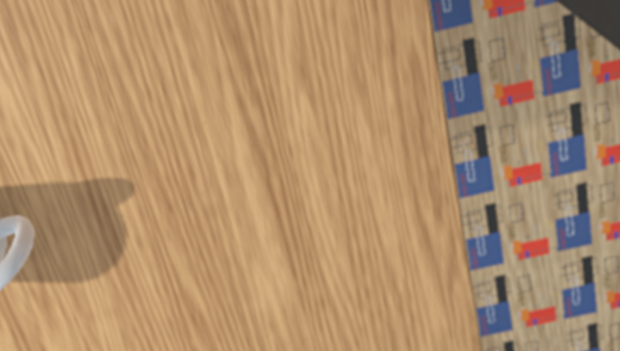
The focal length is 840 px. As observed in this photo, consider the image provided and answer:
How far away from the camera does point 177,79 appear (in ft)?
1.51

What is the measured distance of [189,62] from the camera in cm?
45.8

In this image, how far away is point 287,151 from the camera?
493mm

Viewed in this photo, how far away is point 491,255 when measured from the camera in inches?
61.84

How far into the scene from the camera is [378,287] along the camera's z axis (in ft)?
1.80

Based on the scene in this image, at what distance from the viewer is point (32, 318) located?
53.0 centimetres

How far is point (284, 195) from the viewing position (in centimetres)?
50.8

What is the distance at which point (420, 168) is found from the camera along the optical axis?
510 mm
